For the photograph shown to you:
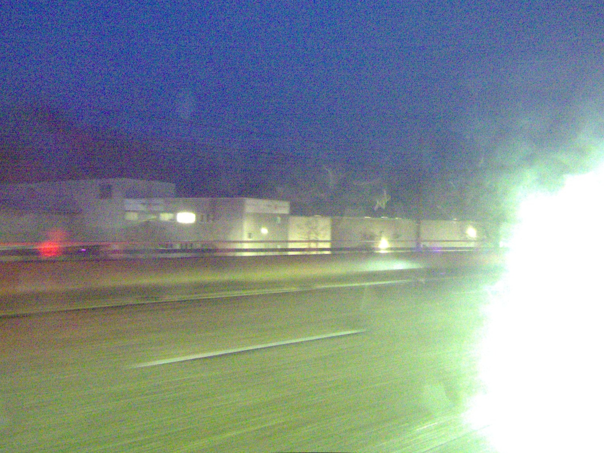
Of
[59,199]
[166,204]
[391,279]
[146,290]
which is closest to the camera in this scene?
[146,290]

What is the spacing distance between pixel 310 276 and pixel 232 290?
2.02 m

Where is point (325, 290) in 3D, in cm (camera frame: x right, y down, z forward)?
(57, 150, 901)

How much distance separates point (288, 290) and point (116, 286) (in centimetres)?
351

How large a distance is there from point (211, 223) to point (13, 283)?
125 feet

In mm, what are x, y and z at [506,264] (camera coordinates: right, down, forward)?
(7391, 1302, 13109)

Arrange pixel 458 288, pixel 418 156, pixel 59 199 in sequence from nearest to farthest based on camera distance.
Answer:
pixel 458 288 < pixel 418 156 < pixel 59 199

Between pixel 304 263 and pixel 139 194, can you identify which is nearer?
pixel 304 263

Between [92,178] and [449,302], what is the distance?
66.6 m

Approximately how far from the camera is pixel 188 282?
7713 mm

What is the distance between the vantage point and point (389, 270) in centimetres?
1034

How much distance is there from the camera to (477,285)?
9.37 m

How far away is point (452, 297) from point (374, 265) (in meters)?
2.62

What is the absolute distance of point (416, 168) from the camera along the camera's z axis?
111 feet

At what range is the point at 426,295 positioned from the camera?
813 centimetres

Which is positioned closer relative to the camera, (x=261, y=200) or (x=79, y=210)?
(x=261, y=200)

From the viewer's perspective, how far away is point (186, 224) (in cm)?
5002

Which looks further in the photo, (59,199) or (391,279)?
(59,199)

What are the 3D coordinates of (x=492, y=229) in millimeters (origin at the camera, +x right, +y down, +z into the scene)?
(24707, 412, 47159)

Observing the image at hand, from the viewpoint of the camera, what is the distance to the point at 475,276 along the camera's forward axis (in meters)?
11.8

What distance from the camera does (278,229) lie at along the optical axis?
51.2m

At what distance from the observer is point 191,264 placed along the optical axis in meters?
7.83

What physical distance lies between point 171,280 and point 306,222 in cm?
4366
